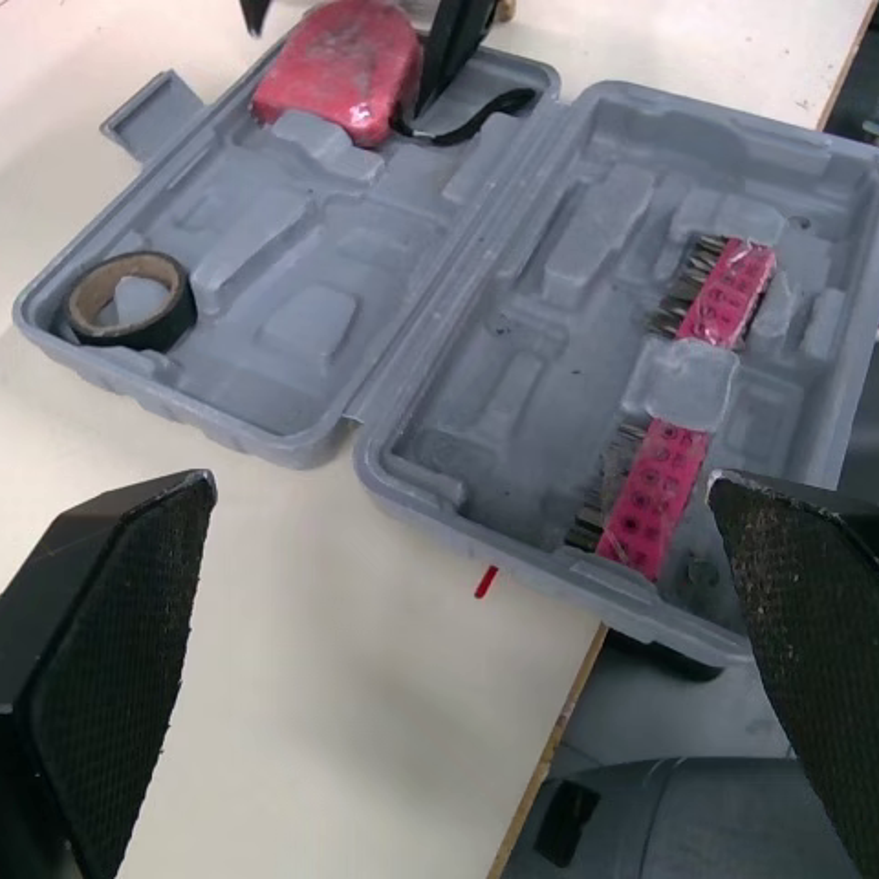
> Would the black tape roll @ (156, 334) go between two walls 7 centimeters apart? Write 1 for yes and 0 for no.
1
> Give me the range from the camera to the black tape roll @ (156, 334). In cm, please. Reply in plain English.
Along the camera's viewing axis, the black tape roll @ (156, 334) is 23.5 centimeters out.
